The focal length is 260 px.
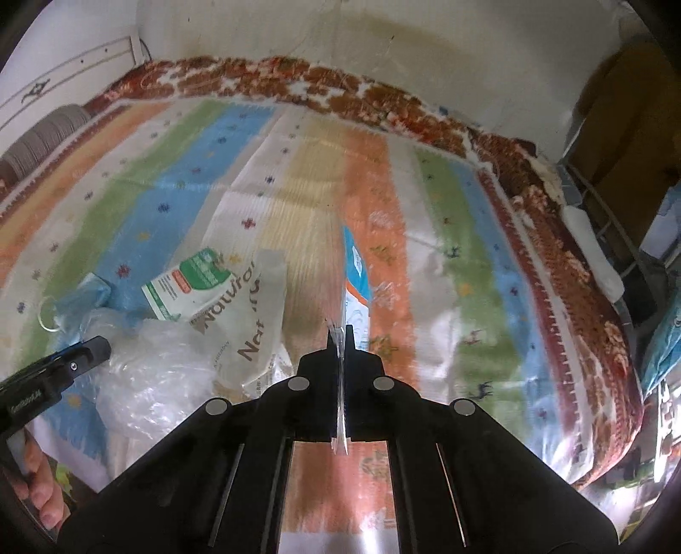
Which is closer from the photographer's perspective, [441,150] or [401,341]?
[401,341]

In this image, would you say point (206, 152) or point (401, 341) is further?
point (206, 152)

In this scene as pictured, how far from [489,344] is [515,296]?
0.14 metres

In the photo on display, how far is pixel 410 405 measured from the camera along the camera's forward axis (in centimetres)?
6.8

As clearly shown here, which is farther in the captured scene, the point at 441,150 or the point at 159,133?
the point at 441,150

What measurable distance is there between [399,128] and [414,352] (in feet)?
2.30

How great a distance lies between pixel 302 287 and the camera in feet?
1.01

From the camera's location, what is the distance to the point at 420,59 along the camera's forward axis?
71.5cm

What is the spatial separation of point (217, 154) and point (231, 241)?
0.763 feet

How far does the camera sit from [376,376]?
86 mm

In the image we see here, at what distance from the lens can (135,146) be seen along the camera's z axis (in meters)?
0.40

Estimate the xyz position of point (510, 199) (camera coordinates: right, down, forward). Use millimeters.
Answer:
(541, -220, 670)

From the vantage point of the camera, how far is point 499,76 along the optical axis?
26.26 inches

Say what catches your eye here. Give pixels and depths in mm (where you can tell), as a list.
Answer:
- flat printed packet [356, 277]
- green box [187, 286]: 248 mm

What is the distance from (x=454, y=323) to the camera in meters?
0.33

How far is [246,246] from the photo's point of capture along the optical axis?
32.1 centimetres

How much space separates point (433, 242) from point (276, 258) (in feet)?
0.97

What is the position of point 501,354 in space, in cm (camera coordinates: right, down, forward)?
(24.2, 12.5, 31.9)
